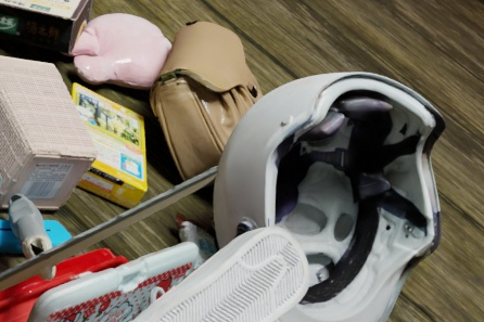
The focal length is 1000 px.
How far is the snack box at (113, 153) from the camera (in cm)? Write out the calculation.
Endpoints: (71, 84), (130, 207)
Actual span ≈ 13.7 cm
Span in the image = √((130 − 71)² + (207 − 84)²) = 136 px
Depth = focal length × actual span / span in the image = 1000 × 13.7 / 136 = 100.7 cm
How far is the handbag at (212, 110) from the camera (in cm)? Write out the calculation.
Endpoints: (172, 39), (220, 156)
Actual span ≈ 13.9 cm
Span in the image = √((220 − 172)² + (156 − 39)²) = 126 px
Depth = focal length × actual span / span in the image = 1000 × 13.9 / 126 = 110.3 cm
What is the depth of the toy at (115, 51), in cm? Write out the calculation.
Endpoints: (71, 51), (169, 51)
Actual span ≈ 11.4 cm
Span in the image = 169 − 71 = 98 px
Depth = focal length × actual span / span in the image = 1000 × 11.4 / 98 = 116.3 cm
